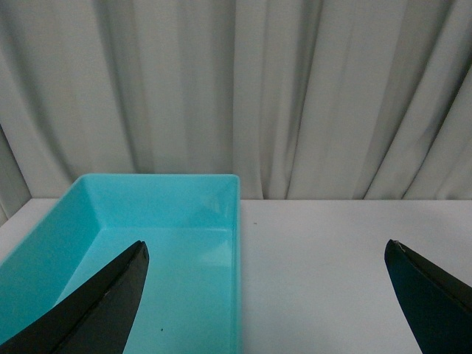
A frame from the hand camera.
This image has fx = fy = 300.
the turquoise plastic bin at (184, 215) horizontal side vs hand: left
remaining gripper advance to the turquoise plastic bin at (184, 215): 30.9 centimetres
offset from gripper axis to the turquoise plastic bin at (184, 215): left by 9.1 centimetres, then down by 21.8 centimetres
